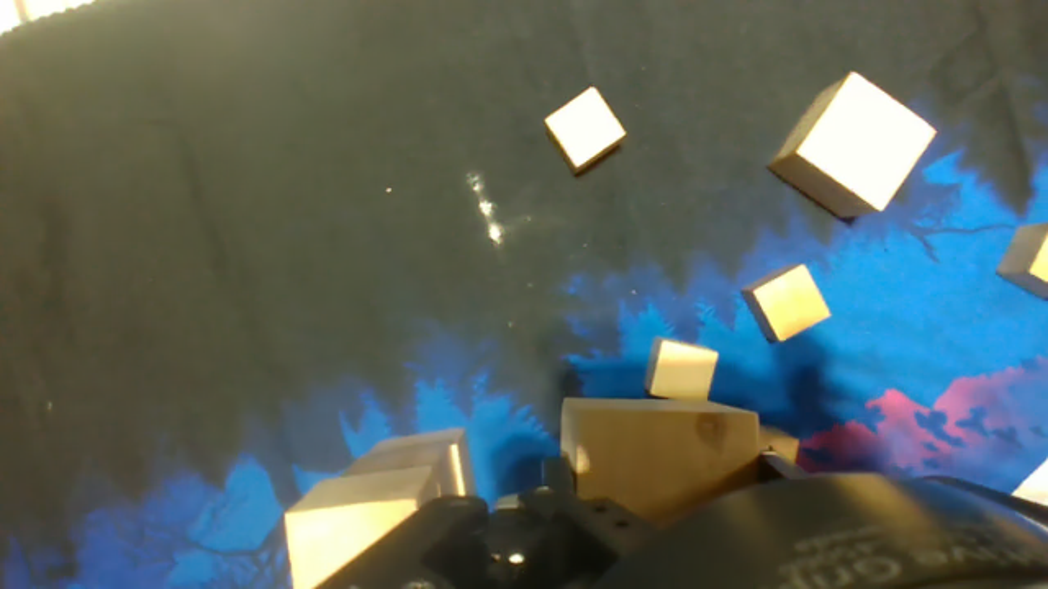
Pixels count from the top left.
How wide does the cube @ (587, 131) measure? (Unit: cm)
3.1cm
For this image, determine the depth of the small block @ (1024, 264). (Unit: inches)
15.4in
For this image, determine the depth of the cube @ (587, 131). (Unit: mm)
382mm
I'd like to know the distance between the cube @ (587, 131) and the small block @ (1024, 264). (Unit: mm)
240mm
